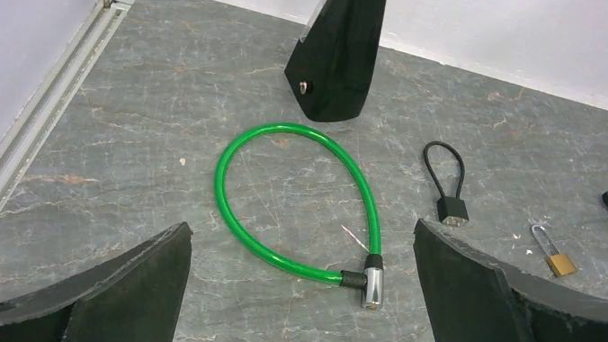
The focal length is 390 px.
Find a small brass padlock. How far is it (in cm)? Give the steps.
Pixel: (563, 267)
Edge pixels: (535, 225), (567, 274)
Size in the image = sqrt((567 - 535)**2 + (274 - 225)**2) = 59 px
Physical size ~ 7.2 cm
Distance from the camera = focal length * physical size / size in the image = 390 * 7.2 / 59 = 47.6 cm
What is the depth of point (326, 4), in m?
0.457
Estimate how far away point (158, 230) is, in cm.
40.2
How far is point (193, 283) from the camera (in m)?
0.381
